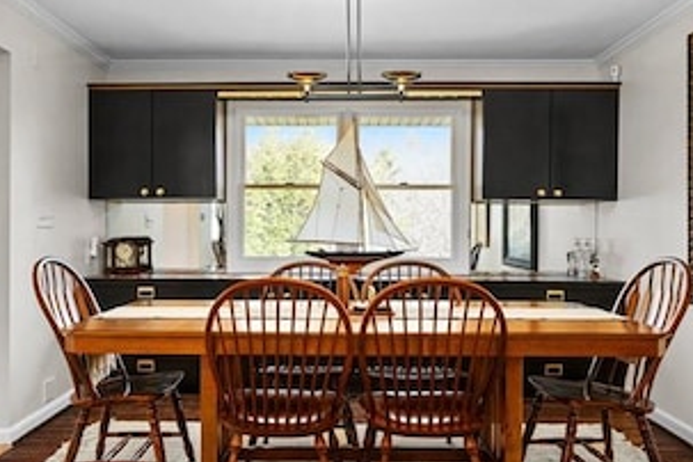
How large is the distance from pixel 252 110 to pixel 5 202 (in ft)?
7.40

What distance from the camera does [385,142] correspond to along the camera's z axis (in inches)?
242

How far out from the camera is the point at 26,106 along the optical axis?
179 inches

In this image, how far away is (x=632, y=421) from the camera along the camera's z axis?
4.83 m

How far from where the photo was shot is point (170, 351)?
307 cm

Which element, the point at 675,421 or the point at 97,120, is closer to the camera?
the point at 675,421

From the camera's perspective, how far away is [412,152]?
20.2ft

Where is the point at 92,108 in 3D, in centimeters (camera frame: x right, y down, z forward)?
(-178, -86, 573)

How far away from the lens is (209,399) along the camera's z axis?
10.4ft

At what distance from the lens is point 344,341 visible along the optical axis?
302 centimetres

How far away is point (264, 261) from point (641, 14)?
301 cm

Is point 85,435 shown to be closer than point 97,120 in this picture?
Yes

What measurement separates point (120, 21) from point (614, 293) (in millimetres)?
3540

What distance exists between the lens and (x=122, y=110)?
5.74 metres

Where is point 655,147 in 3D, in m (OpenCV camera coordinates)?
(1.82, -0.50, 5.00)

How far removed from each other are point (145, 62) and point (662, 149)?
359 cm

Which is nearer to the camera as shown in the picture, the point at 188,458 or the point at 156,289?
the point at 188,458

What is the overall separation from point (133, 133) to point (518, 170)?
106 inches

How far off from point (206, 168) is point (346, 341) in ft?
10.2

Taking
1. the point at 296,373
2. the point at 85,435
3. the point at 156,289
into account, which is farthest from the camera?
the point at 156,289

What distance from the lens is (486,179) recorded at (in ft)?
19.2

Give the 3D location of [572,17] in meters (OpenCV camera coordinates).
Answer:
(1.30, -1.23, 4.85)

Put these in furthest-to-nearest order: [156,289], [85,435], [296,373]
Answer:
1. [156,289]
2. [85,435]
3. [296,373]
